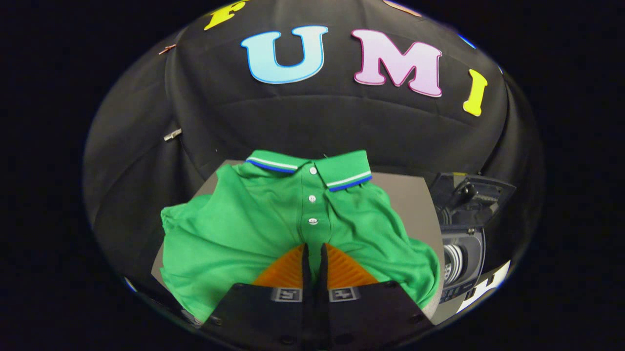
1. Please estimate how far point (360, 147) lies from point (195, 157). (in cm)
About 86.9 centimeters.
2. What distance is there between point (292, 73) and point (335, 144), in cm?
About 39.5 centimeters.
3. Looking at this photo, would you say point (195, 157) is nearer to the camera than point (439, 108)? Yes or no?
No.
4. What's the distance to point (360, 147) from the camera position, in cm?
About 69.2 centimeters.
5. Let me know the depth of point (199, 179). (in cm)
About 76.4 centimeters.
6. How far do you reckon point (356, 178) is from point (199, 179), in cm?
About 93.4 centimeters.
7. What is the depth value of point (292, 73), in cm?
About 44.2 centimeters.
